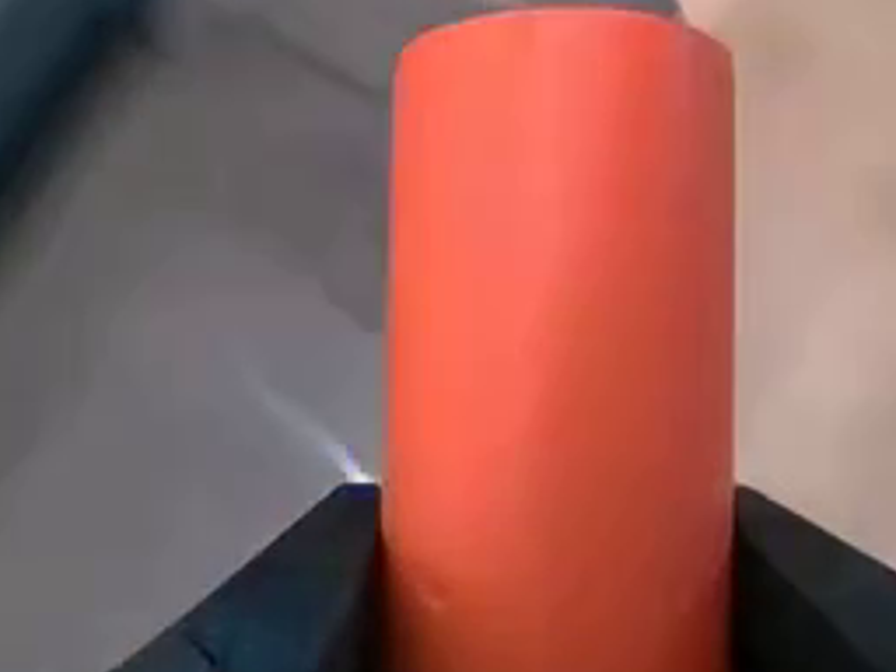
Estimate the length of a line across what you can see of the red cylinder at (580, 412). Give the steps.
True size ≈ 2.8 cm
Edge pixels: (391, 409), (731, 415)
Size in pixels = √((731 − 391)² + (415 − 409)²) = 340 px
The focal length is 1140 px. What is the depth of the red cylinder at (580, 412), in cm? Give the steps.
Distance from the camera = focal length × true size / size in pixels = 1140 × 2.8 / 340 = 9.4 cm
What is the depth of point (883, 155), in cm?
22.2
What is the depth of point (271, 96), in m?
0.25
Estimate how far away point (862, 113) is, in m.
0.22
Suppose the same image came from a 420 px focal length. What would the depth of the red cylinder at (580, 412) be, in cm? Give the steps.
Distance from the camera = focal length × true size / size in pixels = 420 × 2.8 / 340 = 3.5 cm
